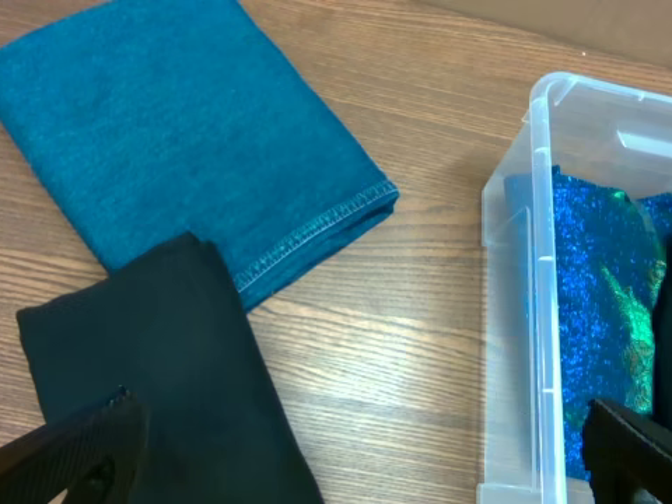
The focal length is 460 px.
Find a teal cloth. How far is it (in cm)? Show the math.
Position in the image: (179, 137)
Endpoints: (70, 220), (288, 63)
Size in the image = √((288 - 70)² + (220 - 63)²) = 269 px
Physical size ≈ 22.2 cm
Depth = focal length × physical size / size in the image = 460 × 22.2 / 269 = 38.0 cm
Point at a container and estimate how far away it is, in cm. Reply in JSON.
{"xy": [646, 142], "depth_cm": 38.5}
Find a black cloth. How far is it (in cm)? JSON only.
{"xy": [147, 333], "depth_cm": 28.3}
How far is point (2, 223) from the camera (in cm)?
36.4
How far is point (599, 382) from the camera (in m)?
0.350
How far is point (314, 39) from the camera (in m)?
0.485
